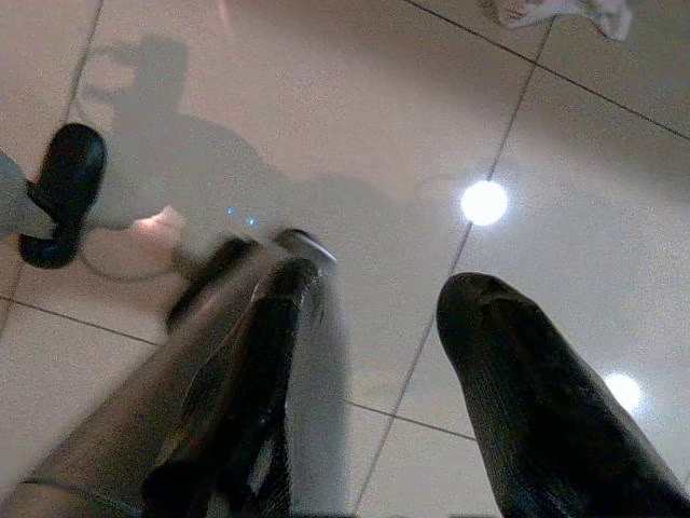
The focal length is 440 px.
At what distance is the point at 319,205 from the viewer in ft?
1.936

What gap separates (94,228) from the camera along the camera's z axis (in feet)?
1.924

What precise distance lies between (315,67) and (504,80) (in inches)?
10.12

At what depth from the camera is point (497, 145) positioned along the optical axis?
61.1cm

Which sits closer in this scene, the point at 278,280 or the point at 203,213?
the point at 278,280

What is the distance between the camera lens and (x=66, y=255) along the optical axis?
577mm

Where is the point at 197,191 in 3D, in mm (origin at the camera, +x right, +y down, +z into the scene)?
(-198, -82, 579)

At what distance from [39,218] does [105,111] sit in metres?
0.155

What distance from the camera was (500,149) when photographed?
0.613 metres

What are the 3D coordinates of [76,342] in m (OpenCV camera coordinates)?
(-0.382, 0.126, 0.610)

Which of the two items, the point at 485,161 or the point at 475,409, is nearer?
the point at 475,409

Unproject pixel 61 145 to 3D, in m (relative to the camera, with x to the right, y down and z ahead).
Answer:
(-0.356, -0.135, 0.541)

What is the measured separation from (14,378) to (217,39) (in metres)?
0.544

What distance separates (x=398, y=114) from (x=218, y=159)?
0.247m

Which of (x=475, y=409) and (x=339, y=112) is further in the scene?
(x=339, y=112)

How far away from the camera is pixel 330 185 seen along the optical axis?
587 millimetres

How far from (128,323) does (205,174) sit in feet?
0.779

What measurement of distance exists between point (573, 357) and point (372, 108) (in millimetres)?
552

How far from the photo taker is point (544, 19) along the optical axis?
581 mm

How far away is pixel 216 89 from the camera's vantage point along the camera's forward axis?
56.2 cm

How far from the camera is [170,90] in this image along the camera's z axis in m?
0.558
